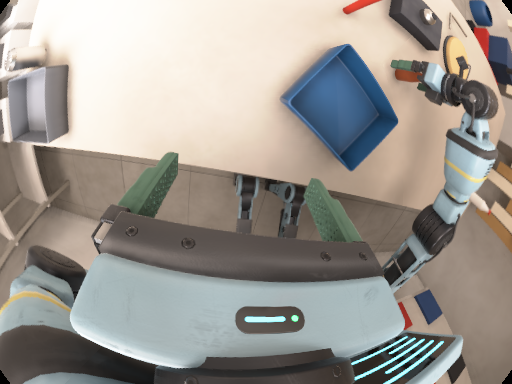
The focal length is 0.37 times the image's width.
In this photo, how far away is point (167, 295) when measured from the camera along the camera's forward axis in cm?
4.0

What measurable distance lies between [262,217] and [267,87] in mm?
1212

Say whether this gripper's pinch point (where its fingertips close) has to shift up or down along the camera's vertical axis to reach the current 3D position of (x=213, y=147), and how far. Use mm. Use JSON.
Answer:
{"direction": "up", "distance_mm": 89}

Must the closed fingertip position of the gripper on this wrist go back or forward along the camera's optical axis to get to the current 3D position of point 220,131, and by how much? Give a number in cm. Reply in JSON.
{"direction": "forward", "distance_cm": 24.6}

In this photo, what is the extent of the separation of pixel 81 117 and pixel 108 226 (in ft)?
1.710

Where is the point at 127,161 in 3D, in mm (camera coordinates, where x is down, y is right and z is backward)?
(-218, -920, -1116)

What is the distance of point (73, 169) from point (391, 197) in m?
2.133

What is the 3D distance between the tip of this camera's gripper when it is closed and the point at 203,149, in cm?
30.0

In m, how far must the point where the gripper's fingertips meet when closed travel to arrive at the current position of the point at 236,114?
0.278

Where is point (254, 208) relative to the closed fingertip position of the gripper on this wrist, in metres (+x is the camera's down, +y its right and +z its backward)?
(0.140, -0.003, -1.280)

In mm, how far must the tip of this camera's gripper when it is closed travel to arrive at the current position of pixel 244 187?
635

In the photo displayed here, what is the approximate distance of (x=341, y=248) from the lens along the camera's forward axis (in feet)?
0.235

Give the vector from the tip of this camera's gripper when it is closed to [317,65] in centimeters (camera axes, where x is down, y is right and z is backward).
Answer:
(-23.0, 12.7, -13.9)

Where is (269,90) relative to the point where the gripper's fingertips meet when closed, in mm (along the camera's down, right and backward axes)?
(-201, 37, -205)

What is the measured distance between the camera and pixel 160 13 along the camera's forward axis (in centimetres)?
22.9

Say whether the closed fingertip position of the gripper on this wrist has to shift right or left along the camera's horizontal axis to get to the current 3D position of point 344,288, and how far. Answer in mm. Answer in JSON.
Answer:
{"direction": "right", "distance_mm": 39}

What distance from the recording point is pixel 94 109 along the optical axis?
1.038 ft

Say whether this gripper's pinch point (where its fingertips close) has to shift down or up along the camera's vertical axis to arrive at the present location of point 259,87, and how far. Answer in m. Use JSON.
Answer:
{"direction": "up", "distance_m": 0.206}

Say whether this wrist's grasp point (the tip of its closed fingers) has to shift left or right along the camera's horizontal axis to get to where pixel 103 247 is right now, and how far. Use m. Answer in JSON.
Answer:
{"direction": "left", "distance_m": 0.040}

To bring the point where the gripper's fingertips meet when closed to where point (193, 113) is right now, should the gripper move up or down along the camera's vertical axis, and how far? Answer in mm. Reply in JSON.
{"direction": "up", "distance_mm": 157}
